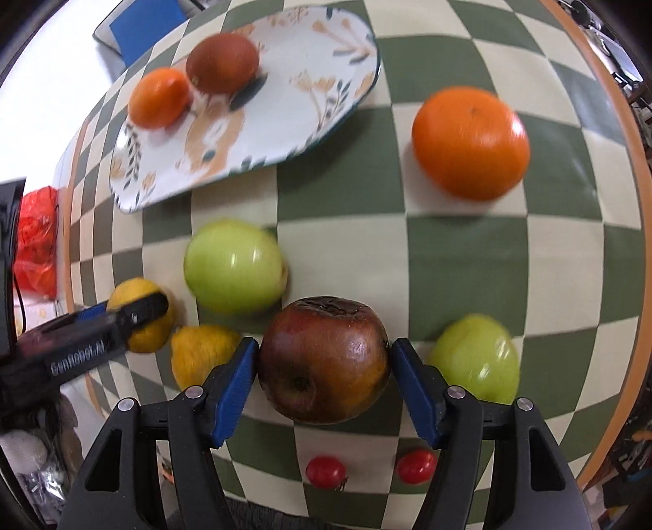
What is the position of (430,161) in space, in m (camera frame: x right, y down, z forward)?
(0.049, -0.053, 0.099)

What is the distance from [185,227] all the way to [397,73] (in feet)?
0.650

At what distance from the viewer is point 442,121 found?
3.41 inches

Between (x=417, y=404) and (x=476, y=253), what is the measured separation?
93 millimetres

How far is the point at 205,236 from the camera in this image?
118 millimetres

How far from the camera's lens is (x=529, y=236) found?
112mm

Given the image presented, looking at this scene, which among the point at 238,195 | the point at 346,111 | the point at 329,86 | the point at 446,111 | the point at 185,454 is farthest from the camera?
the point at 238,195

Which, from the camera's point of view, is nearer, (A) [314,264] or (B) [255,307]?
(B) [255,307]

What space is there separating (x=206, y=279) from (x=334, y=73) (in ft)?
0.496

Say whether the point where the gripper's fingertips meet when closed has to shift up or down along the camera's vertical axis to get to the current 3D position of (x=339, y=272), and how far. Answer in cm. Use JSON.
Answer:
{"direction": "up", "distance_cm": 3.9}

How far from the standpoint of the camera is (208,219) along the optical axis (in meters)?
0.173

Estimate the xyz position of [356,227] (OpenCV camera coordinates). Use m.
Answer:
(0.019, -0.028, 0.143)

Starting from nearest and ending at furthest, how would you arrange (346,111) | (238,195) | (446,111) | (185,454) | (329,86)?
(185,454) < (446,111) < (346,111) < (329,86) < (238,195)

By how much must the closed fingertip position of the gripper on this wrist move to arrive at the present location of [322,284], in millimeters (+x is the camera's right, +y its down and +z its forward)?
(-2, -32, 22)

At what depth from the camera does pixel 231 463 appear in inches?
7.79

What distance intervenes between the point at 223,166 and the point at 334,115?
0.078m

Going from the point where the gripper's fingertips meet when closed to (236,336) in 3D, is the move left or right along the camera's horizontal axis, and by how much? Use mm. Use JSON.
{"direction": "left", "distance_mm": 59}

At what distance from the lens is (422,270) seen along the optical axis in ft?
0.440

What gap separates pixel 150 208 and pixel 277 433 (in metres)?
0.233

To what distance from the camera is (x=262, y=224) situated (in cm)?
16.0

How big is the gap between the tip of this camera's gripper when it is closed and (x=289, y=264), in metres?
0.056

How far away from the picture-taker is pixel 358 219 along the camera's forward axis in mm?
142

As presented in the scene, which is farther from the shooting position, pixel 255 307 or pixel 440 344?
pixel 255 307

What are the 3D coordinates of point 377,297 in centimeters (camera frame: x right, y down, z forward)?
(3.1, 1.2, 14.3)

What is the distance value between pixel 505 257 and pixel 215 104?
0.237 metres

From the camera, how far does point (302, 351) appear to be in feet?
0.295

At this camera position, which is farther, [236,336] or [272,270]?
[236,336]
